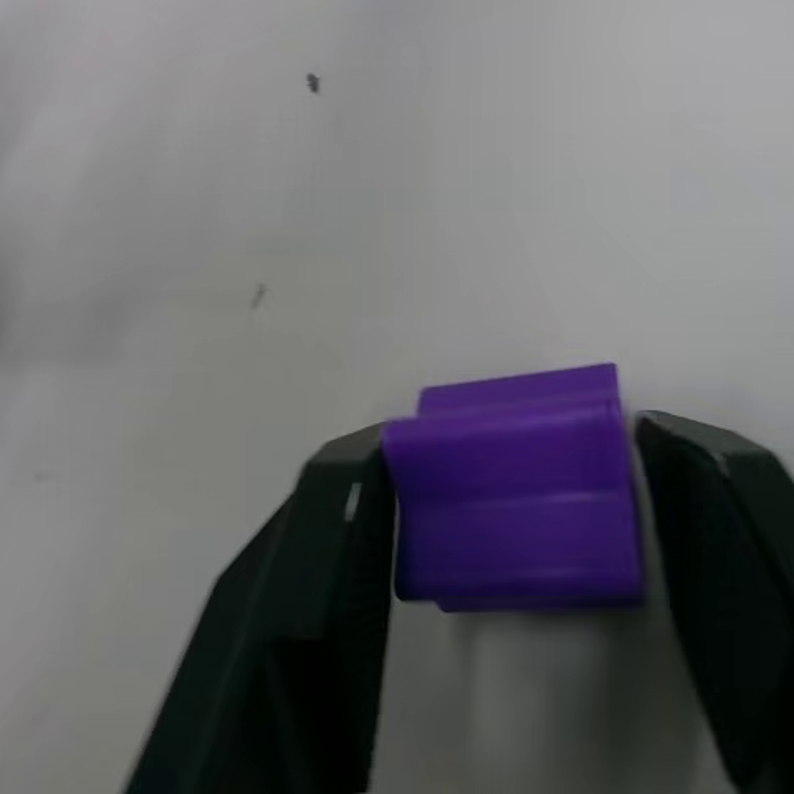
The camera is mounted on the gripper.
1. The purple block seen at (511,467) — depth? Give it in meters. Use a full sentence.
From the viewpoint of this photo, the purple block seen at (511,467) is 0.083 m away.
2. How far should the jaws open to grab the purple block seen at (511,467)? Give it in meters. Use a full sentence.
In reality, the purple block seen at (511,467) is 0.030 m wide.
